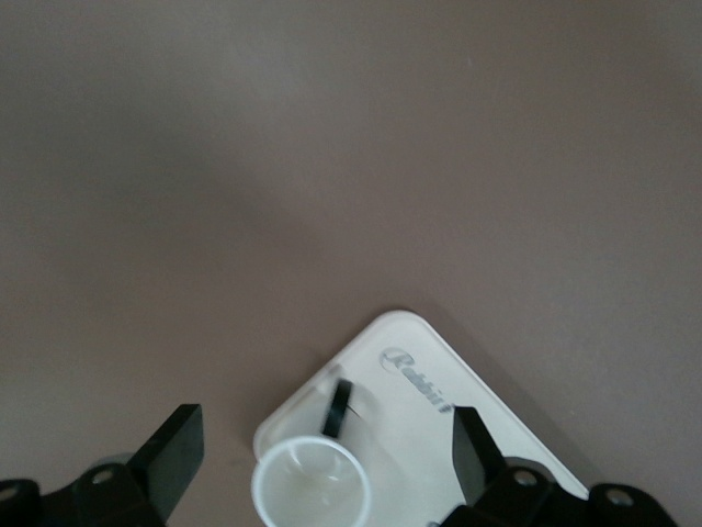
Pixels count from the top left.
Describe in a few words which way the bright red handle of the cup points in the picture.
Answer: The handle is black, pointing upward
gripper pushed 20 in where it points... still short of the cup at x=310, y=484? (yes/no)
Answer: No.
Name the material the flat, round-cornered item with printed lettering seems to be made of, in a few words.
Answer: White plastic
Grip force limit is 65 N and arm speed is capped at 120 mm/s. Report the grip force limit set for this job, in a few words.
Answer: 65 N
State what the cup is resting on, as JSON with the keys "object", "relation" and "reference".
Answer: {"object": "cup", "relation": "on", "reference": "white tray-like board"}
